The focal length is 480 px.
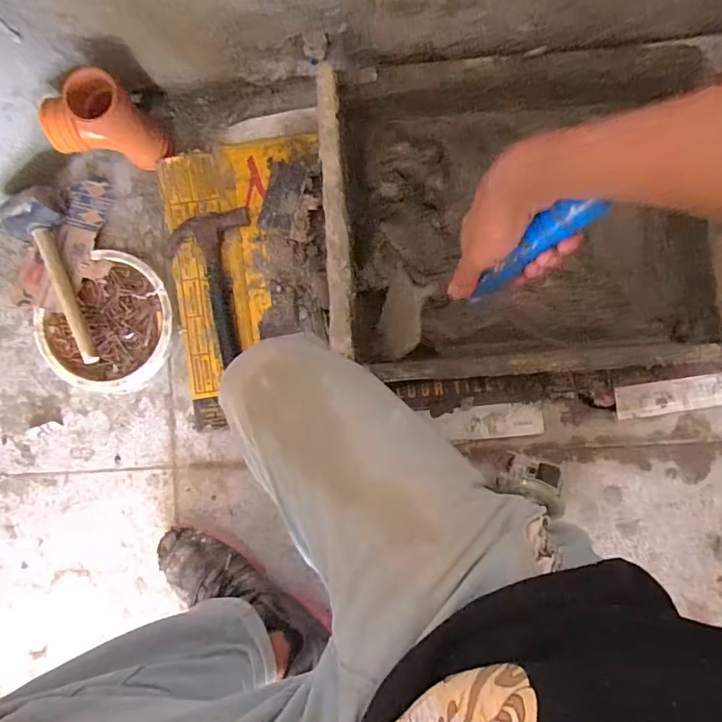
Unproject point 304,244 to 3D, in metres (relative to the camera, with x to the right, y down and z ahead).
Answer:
(-0.080, -0.165, 0.675)

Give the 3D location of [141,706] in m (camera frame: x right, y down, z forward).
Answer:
(-0.155, 0.245, 0.340)

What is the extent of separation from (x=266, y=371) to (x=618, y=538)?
0.534m

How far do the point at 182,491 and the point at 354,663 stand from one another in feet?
1.369

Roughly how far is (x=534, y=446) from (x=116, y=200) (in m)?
0.700

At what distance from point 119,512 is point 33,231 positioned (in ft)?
1.371

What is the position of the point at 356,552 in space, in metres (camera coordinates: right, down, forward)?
(-0.004, 0.161, 0.404)

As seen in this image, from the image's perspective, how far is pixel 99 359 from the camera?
68.4 cm

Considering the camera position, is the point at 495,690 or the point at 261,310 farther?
the point at 261,310

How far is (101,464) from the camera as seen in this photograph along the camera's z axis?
708 millimetres

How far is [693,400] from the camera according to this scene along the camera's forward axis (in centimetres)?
66.2

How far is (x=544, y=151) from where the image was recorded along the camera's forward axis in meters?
0.301

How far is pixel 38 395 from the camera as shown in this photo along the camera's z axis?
0.708m

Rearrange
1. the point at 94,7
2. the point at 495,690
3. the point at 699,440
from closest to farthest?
the point at 495,690
the point at 94,7
the point at 699,440

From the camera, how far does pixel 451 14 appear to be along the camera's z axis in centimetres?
56.8

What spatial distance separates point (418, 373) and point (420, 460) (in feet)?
0.536

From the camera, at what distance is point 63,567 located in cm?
71.7

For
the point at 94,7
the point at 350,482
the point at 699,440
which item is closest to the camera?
the point at 350,482

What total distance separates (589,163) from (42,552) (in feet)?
2.774

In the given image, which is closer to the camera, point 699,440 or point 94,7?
point 94,7

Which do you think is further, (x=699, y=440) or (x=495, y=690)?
(x=699, y=440)

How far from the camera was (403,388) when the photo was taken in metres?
0.663

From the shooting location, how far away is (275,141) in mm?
687
